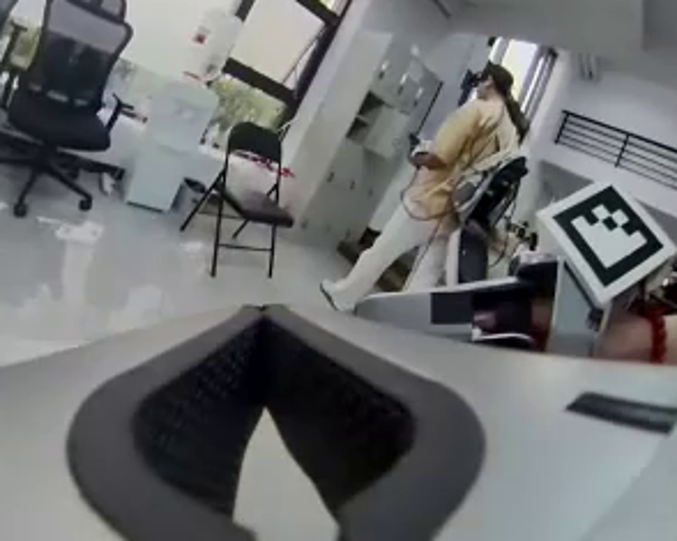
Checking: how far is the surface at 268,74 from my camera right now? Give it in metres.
2.44 meters.
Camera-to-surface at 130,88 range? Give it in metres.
1.79 meters.
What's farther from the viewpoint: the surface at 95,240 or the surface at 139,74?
The surface at 139,74.
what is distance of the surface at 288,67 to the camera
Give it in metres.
2.53 meters.
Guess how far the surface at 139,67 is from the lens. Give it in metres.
1.74 meters.
